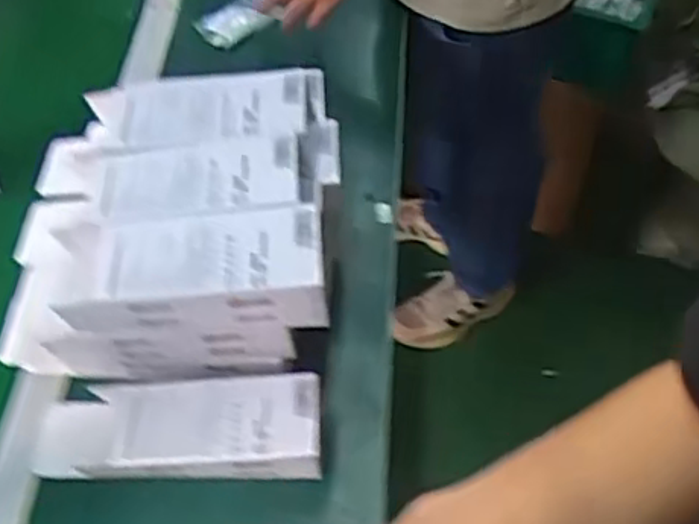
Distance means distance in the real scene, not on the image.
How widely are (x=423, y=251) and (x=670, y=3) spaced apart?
0.674 m

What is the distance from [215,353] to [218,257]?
0.127 m

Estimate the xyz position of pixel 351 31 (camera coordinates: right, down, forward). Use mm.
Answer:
(5, -337, 1266)

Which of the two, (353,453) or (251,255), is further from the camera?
(353,453)

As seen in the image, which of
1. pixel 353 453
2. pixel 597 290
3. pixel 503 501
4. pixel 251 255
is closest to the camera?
pixel 503 501

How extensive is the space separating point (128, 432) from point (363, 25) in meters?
0.780

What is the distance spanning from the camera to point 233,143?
2.265 feet

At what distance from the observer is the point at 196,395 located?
2.404ft

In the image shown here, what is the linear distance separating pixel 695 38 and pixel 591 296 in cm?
52.1

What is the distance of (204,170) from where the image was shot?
2.235 ft

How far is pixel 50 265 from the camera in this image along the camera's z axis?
737mm

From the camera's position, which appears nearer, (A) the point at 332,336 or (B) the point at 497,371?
(A) the point at 332,336

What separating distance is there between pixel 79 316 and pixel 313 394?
0.632ft

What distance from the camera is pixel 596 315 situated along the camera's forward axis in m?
1.683

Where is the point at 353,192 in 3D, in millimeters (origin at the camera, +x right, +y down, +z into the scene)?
(5, -75, 930)

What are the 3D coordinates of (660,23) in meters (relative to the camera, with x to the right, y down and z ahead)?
(0.533, -0.409, 1.438)

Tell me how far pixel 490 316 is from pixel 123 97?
107.2cm

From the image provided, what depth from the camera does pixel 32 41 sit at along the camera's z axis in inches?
61.18

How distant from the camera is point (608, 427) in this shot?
0.410 m

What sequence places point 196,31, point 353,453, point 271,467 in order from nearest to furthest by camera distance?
point 271,467, point 353,453, point 196,31

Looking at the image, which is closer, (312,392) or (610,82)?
(312,392)

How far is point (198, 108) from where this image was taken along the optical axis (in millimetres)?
727

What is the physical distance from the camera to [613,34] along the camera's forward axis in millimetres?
1413
